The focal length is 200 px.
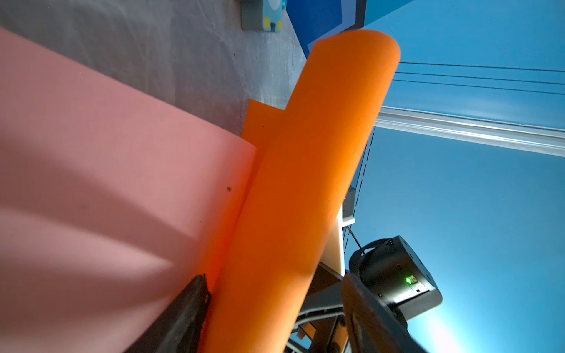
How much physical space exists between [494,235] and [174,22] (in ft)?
2.48

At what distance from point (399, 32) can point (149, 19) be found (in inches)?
10.88

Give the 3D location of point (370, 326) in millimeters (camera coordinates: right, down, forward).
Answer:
(34, 52, 71)

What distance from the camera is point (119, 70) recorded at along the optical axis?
0.08m

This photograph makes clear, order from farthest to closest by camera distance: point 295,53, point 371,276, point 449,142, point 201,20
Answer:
1. point 449,142
2. point 295,53
3. point 371,276
4. point 201,20

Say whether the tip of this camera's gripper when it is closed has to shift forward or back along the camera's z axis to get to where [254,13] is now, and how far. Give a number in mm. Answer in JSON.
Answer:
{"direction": "forward", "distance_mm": 46}

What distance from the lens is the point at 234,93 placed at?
16.0cm

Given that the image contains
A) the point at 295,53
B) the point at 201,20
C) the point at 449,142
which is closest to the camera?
the point at 201,20

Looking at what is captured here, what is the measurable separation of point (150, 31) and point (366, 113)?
104mm

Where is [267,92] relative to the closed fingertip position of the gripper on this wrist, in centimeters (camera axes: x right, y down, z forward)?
(-1.0, -13.2, 11.8)

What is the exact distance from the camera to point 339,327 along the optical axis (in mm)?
154

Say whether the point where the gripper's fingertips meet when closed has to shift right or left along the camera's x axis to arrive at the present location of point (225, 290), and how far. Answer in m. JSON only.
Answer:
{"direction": "left", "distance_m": 0.022}

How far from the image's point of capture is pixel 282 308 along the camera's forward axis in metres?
0.08

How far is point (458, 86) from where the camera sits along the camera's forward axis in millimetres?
348

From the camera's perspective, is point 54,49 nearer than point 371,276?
Yes

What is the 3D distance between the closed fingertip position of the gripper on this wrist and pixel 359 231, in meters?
0.59

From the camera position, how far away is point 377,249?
23.7 centimetres

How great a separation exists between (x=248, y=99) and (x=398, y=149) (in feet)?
1.76

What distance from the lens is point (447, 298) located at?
53.8 centimetres

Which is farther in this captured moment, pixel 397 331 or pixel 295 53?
pixel 295 53

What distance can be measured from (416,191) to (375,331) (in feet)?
1.99

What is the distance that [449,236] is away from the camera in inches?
20.93

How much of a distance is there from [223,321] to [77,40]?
112 mm

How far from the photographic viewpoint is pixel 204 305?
8.3 centimetres

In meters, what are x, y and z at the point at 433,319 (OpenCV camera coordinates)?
(0.439, 0.380, 0.551)

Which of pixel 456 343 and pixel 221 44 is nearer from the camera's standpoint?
pixel 221 44

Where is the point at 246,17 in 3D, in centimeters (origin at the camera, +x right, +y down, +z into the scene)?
(-2.2, -10.7, 14.5)
